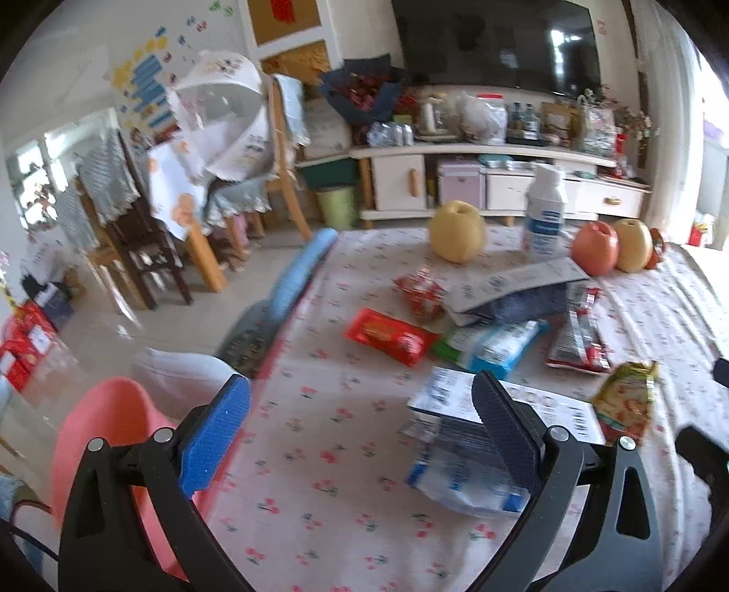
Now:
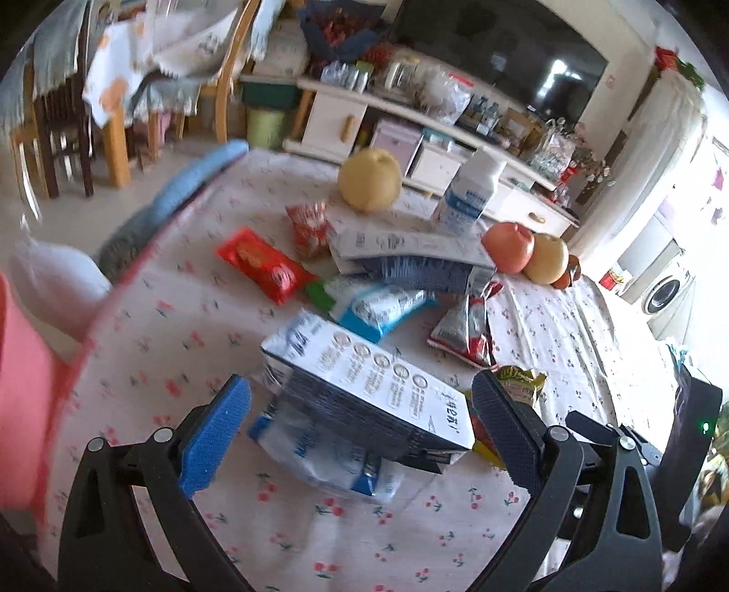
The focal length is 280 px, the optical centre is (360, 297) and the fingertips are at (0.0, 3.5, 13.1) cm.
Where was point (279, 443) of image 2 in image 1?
[435, 483]
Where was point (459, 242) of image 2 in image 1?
[551, 264]
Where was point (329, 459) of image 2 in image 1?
[480, 488]
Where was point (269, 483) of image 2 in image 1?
[427, 522]
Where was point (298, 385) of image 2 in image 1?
[448, 431]
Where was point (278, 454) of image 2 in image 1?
[434, 493]
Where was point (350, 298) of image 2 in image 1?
[472, 347]
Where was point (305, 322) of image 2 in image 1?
[440, 377]
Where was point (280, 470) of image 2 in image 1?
[437, 507]
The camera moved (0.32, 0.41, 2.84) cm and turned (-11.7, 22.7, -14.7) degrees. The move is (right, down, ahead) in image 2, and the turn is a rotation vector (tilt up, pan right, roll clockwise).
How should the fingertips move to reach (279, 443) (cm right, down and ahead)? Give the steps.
In image 1: (435, 483)
Lens distortion: too large to triangulate
Depth by eye ≈ 13.1 cm
Right of the camera ≈ -4.3 cm
Down from the camera ≈ 7.8 cm
From the fingertips = (right, down, depth) − fingertips = (-4.3, 7.8, 13.1) − (0.0, 3.5, 13.1) = (-4.3, 4.3, 0.0) cm
Between the fingers? no
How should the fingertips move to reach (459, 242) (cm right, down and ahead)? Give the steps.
In image 1: (551, 264)
Lens distortion: too large to triangulate
Depth by eye ≈ 24.7 cm
Right of the camera ≈ 9.3 cm
Down from the camera ≈ -5.2 cm
From the fingertips = (right, down, depth) − fingertips = (9.3, -5.2, 24.7) − (0.0, 3.5, 13.1) = (9.3, -8.7, 11.6) cm
Between the fingers? no
